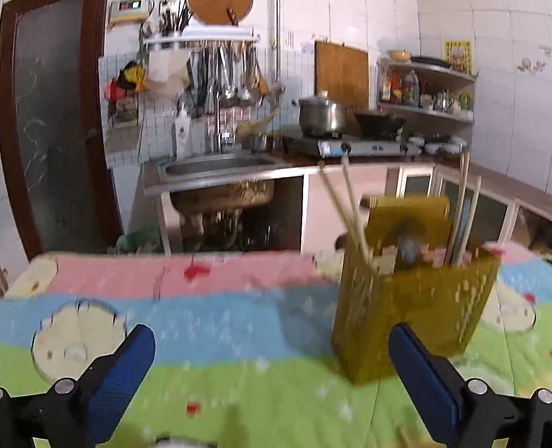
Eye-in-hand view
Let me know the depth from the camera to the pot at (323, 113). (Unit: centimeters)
127.5
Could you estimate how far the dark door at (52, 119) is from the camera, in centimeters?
105.6
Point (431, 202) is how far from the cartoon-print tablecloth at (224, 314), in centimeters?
26.8
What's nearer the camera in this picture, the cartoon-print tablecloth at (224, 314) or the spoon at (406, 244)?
spoon
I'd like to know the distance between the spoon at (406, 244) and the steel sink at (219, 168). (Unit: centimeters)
93.1
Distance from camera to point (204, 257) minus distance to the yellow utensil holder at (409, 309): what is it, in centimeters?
23.6
